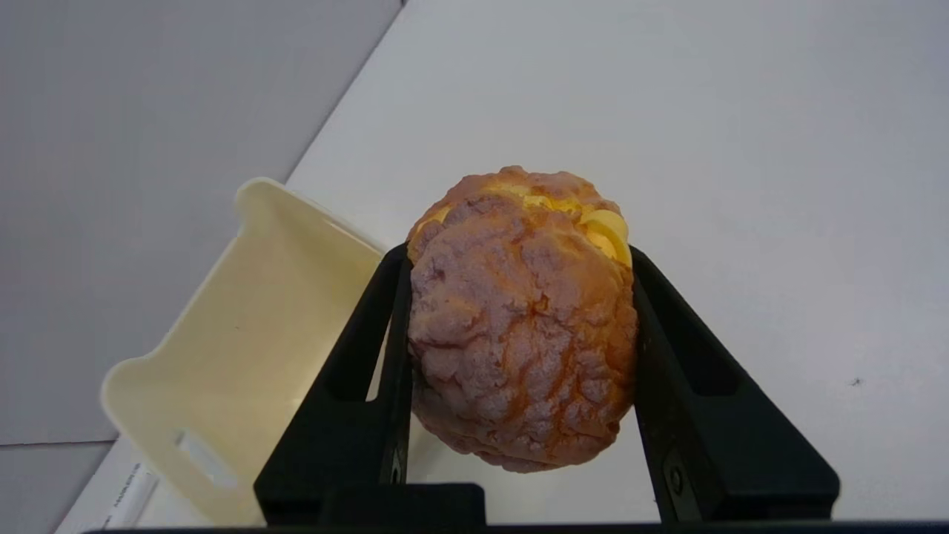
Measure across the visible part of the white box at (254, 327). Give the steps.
Physical size ≈ 12.9 cm
Endpoints: (167, 480), (322, 209)
Size in the image = sqrt((322 - 167)^2 + (480 - 209)^2) = 312 px
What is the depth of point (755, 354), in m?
0.245
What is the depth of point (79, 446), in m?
0.327
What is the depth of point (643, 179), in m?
0.293
